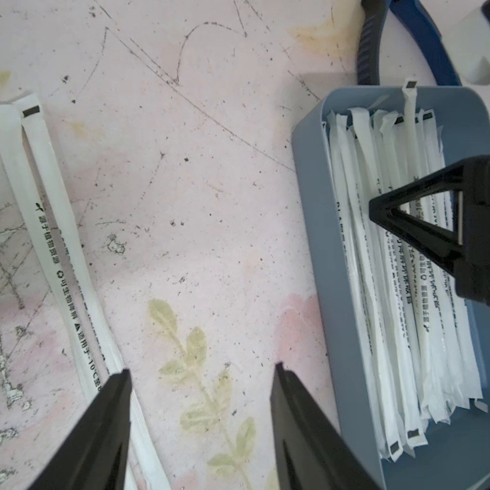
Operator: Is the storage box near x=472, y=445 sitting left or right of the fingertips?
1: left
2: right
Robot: 2
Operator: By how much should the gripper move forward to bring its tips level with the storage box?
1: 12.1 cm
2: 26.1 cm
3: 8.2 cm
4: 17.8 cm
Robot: 3
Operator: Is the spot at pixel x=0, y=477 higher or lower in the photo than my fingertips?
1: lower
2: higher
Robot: 1
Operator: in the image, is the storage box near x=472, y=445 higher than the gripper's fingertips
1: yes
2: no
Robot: 2
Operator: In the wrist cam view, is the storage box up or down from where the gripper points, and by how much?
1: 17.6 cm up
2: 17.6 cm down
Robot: 2
